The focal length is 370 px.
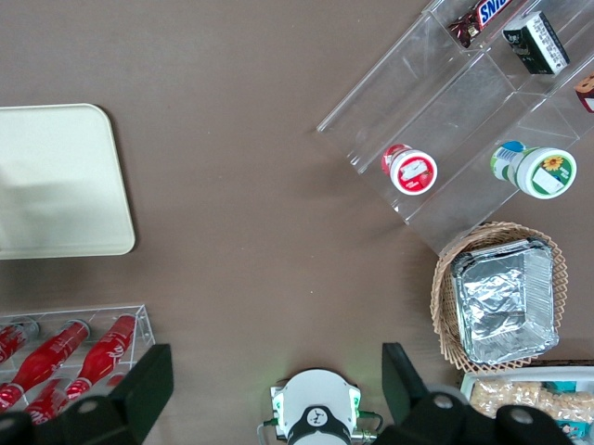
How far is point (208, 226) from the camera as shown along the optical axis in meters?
0.641

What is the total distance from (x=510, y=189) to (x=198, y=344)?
611 mm

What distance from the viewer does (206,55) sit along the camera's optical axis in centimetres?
55.2

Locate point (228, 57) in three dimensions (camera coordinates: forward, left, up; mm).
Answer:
(554, 111, 243)

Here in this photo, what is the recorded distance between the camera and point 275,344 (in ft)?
2.376

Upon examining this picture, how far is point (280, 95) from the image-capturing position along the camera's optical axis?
57.2 cm

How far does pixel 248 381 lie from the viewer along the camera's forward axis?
754mm

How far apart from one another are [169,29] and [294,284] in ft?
1.502

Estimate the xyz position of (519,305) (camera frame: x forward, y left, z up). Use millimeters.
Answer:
(612, -357, -142)

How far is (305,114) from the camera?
1.904ft

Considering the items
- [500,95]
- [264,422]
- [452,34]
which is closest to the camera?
[452,34]

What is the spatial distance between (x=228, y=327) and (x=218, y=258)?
0.487 ft

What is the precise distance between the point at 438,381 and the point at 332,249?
15.96 inches

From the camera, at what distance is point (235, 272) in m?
0.671

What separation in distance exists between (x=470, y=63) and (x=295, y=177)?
31.3 cm

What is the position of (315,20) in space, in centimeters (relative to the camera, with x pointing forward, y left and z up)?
(53.9, -1.8, 29.1)

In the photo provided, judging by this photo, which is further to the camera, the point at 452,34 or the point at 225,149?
the point at 225,149

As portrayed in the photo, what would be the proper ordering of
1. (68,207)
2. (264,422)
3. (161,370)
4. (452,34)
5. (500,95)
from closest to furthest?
(161,370)
(452,34)
(500,95)
(68,207)
(264,422)

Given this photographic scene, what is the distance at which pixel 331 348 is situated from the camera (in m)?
0.730

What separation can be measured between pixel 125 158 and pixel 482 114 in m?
0.574

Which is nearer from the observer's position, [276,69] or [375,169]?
[276,69]

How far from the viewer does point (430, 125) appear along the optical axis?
0.586 metres
